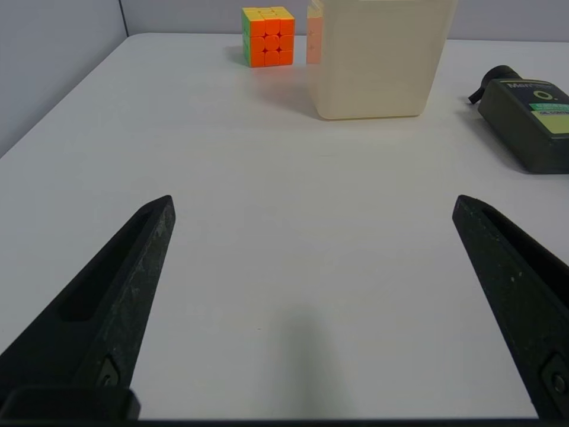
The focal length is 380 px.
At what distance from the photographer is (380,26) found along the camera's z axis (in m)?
0.316

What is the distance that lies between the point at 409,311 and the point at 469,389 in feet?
0.157

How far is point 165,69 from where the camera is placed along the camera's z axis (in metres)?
0.478

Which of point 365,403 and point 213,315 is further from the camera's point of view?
point 213,315

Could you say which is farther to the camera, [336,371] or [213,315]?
[213,315]

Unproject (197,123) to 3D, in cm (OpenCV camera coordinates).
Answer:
(-8.5, -8.9, 37.4)

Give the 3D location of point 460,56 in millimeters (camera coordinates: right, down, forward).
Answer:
(244, -218, 530)

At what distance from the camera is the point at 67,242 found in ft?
0.831

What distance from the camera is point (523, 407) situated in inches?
6.94

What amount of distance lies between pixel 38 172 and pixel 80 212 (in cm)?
7.4

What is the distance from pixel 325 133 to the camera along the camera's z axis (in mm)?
361

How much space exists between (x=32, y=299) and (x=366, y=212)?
221 millimetres

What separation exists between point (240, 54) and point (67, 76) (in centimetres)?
21.6

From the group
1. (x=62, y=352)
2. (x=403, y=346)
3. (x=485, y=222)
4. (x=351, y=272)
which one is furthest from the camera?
(x=351, y=272)

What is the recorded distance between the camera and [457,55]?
0.534 metres

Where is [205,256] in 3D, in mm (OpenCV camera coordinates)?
(-51, 28, 245)

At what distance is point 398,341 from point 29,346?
0.177 meters

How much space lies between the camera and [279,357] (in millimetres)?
195

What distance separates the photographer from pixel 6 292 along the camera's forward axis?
223 millimetres

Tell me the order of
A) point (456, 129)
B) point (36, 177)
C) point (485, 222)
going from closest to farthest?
point (485, 222)
point (36, 177)
point (456, 129)

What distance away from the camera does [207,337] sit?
20.3 centimetres

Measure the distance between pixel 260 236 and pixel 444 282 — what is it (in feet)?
0.392

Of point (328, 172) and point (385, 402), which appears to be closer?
point (385, 402)
